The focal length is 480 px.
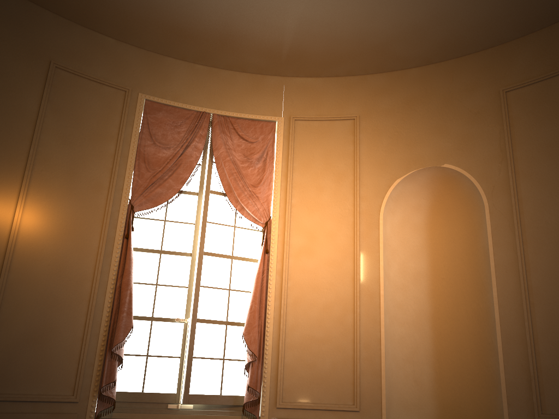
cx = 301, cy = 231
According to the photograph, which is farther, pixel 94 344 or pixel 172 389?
pixel 172 389

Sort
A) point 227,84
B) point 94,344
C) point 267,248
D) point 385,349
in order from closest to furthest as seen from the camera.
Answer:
point 94,344
point 385,349
point 267,248
point 227,84

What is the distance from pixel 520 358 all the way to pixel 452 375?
76 centimetres

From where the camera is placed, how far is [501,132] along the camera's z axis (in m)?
4.29

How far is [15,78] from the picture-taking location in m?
4.01

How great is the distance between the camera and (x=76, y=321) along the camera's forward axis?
3871 mm

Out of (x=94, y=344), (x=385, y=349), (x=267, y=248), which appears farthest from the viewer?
(x=267, y=248)

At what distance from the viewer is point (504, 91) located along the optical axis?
14.3 feet

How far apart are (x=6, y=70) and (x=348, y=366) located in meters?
3.76

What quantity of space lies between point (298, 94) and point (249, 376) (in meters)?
2.86

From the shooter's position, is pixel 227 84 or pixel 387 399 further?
pixel 227 84

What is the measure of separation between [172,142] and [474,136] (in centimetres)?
282

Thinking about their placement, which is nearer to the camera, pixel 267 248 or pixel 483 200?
pixel 483 200

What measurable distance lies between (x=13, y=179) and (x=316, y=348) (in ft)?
9.30

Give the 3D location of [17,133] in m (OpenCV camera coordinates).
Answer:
(-2.31, -0.80, 3.94)

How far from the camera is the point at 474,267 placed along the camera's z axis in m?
4.41

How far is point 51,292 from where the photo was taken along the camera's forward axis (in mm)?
3823

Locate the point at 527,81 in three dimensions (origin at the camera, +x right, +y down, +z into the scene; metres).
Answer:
(1.99, -1.32, 4.26)

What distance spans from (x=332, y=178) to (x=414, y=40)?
1488mm

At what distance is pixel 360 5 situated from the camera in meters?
4.14

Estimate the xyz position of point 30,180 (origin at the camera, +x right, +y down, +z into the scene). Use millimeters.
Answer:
(-2200, -413, 3922)

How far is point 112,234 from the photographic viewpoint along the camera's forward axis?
164 inches

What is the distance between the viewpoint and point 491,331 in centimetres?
408
